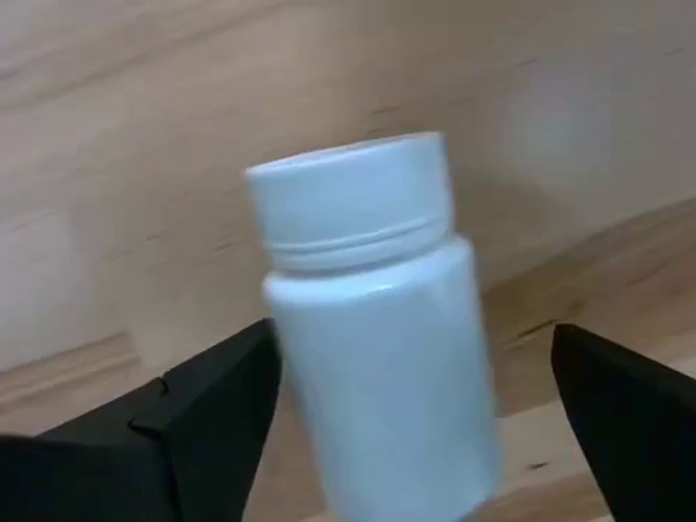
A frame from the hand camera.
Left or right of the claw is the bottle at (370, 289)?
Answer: left
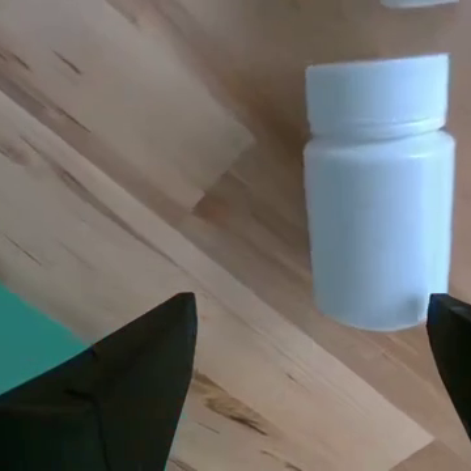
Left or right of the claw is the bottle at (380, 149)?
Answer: right
